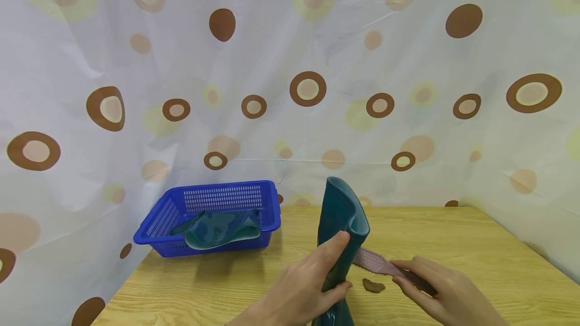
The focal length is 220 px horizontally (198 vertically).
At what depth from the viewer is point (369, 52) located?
1.872 feet

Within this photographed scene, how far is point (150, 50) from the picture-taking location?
1.739ft

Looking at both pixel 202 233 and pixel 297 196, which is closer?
pixel 202 233

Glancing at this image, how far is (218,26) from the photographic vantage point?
0.533 metres

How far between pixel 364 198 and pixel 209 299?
0.549 m

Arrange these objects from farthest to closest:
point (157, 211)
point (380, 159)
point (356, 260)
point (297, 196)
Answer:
point (297, 196), point (380, 159), point (157, 211), point (356, 260)

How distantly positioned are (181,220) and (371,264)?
1.952 ft

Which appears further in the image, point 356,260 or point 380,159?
point 380,159

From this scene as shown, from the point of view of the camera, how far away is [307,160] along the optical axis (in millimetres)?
720

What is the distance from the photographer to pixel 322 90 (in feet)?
2.033

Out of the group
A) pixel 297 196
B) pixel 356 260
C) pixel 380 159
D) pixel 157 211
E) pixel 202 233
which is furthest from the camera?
pixel 297 196

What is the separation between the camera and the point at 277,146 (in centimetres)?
70.6

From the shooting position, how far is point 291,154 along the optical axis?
0.715 m

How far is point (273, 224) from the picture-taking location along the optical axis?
556 millimetres

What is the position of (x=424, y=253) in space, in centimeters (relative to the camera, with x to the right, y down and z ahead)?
(35.0, 24.8, 56.2)

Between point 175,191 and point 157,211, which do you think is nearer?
point 157,211

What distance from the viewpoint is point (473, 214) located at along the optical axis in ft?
2.317

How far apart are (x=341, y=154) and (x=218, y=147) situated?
381mm

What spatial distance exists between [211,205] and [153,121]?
342 mm

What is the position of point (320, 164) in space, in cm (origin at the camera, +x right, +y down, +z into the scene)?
(11.5, 0.0, 72.0)

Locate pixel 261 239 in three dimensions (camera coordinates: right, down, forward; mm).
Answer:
(-59, 219, 585)

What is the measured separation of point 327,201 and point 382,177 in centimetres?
37.0

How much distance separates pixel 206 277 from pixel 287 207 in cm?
34.4
